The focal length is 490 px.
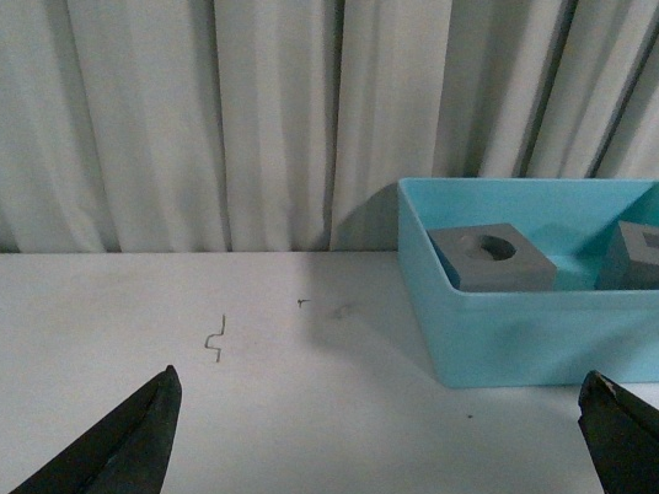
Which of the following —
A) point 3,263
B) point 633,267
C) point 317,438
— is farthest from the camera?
point 3,263

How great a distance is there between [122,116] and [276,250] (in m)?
0.227

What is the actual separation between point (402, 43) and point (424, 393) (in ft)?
1.067

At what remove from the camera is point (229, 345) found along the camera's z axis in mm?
458

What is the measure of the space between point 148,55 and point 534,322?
420 mm

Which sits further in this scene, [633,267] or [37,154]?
[37,154]

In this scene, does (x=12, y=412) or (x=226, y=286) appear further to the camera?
(x=226, y=286)

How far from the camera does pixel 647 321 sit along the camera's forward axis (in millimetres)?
375

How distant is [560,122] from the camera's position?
1.780 ft

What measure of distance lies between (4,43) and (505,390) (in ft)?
1.811

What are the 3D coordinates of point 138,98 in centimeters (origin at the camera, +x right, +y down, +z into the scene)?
(-19.0, -14.7, 49.3)

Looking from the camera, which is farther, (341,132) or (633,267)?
(341,132)

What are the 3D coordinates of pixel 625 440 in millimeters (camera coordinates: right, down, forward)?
(52, 34, 84)

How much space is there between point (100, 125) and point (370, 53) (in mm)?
283

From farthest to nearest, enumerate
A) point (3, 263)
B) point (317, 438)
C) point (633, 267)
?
point (3, 263) → point (633, 267) → point (317, 438)

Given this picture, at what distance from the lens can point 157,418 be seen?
0.087m

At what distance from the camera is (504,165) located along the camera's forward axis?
0.568 metres

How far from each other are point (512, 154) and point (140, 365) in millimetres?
450

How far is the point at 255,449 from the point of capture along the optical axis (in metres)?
0.355

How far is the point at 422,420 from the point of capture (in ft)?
1.258

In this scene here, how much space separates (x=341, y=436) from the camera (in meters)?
0.368

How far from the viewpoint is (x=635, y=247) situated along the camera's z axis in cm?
46.5

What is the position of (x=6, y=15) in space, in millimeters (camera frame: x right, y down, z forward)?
(-292, -209, 449)
